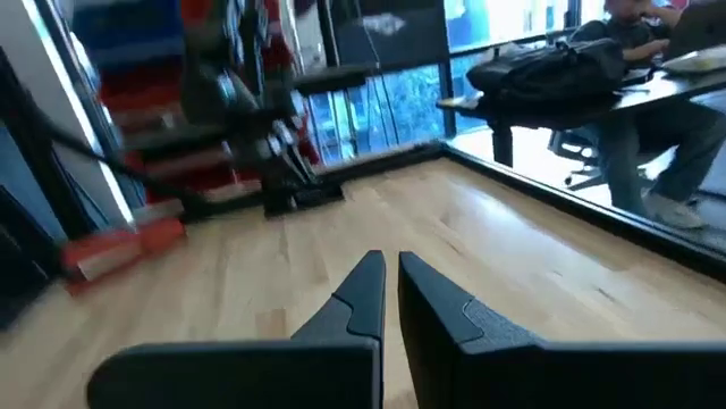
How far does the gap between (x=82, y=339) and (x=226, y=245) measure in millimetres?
217

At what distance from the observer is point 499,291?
0.362 meters

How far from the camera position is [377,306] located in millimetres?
71

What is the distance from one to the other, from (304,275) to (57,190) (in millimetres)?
502

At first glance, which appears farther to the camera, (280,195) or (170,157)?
(170,157)

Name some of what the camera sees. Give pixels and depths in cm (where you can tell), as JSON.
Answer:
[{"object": "seated person", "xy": [658, 113]}, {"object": "black bag", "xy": [573, 68], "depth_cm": 113.9}]

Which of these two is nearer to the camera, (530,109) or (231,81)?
(231,81)

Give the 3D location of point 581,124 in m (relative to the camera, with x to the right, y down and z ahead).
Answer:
(0.631, -0.233, 1.043)

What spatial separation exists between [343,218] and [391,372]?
1.082ft

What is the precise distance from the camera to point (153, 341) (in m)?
0.390

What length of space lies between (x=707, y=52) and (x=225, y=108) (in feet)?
5.251

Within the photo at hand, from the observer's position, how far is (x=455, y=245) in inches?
17.90

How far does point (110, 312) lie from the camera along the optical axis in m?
0.464

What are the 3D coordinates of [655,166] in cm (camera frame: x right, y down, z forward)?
(158.5, -21.1, 195.5)

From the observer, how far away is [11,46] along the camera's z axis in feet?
6.610

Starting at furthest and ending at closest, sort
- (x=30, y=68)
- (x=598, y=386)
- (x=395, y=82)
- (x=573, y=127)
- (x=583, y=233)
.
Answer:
(x=395, y=82) → (x=30, y=68) → (x=573, y=127) → (x=583, y=233) → (x=598, y=386)

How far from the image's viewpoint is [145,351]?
34mm

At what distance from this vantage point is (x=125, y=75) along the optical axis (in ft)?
6.831
